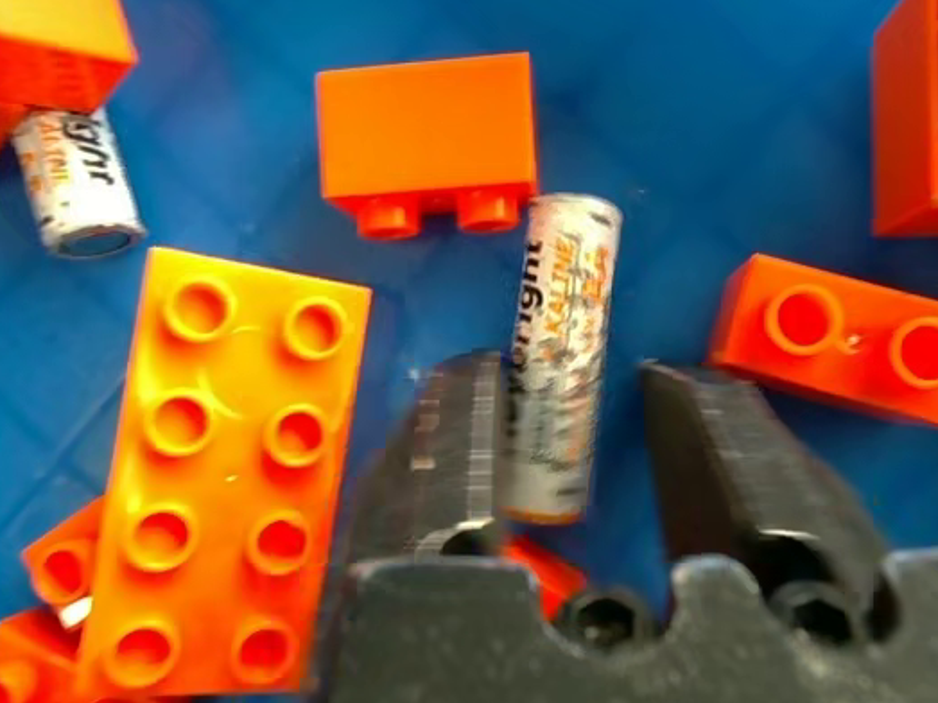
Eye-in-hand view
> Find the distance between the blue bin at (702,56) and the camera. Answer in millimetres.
118
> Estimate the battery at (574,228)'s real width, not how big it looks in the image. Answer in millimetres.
14
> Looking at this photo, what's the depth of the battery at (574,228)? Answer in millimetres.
107
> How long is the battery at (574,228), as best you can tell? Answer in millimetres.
49
